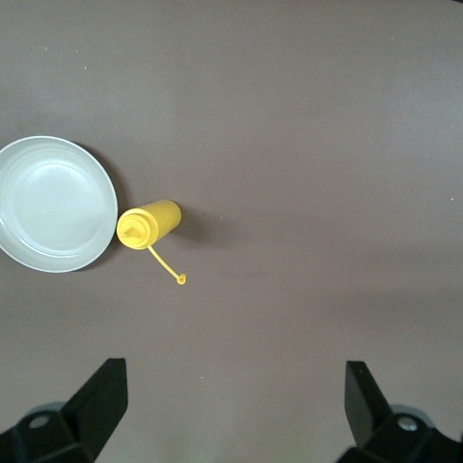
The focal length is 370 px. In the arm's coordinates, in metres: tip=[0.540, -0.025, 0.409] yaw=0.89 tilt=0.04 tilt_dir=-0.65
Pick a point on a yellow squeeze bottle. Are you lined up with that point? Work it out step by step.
Yellow squeeze bottle: pixel (142, 226)
Going straight down, the gripper lands at: (253, 229)
Error right in the picture ≈ -0.122 m
Error up in the picture ≈ 0.028 m
Picture right, in the arm's axes = (cos(yaw), sin(yaw)) = (cos(0.89), sin(0.89)) = (0.629, 0.777)
Picture up, in the arm's axes = (-sin(yaw), cos(yaw)) = (-0.777, 0.629)
Move = error right × picture right + error up × picture up = -0.122 × (0.629, 0.777) + 0.028 × (-0.777, 0.629) = (-0.098, -0.077) m
New position = tip + move = (0.540, -0.025) + (-0.098, -0.077) = (0.442, -0.102) m
Distance to move = √((-0.098)² + (-0.077)²) = 0.125 m
Lined up (within 0.02 m)? 0.125 ≥ 0.02, so no
